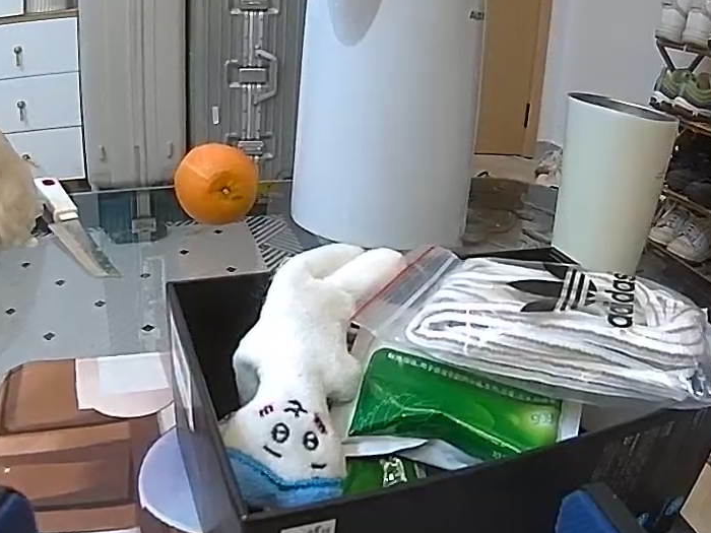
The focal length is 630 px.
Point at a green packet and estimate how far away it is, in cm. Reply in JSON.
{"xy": [455, 411], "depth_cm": 19.5}
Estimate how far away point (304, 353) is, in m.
0.19
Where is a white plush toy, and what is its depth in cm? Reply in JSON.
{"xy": [303, 365], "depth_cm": 19.1}
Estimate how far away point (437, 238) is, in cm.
47.3
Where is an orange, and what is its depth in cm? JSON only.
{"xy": [214, 183], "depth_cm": 45.0}
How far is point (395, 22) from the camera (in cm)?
38.9
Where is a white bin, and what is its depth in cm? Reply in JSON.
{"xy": [384, 102], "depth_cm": 41.8}
